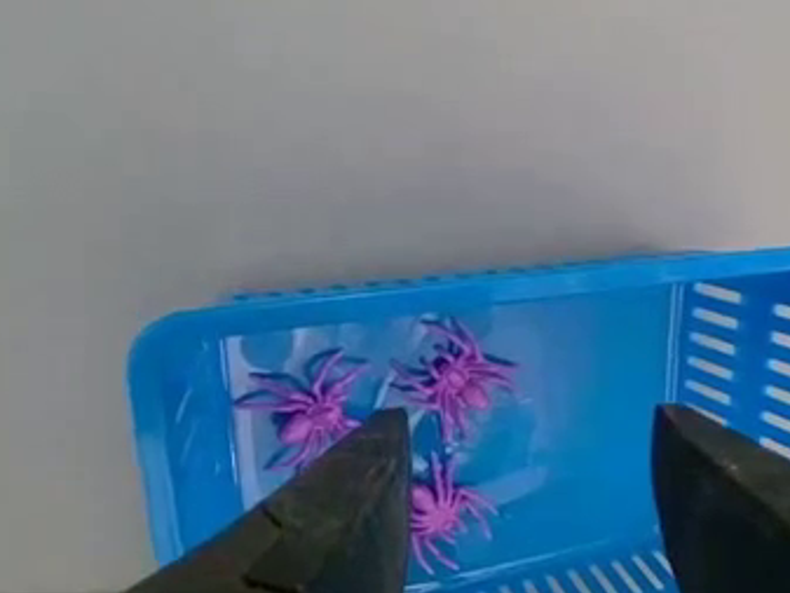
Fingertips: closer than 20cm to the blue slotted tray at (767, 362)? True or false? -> true
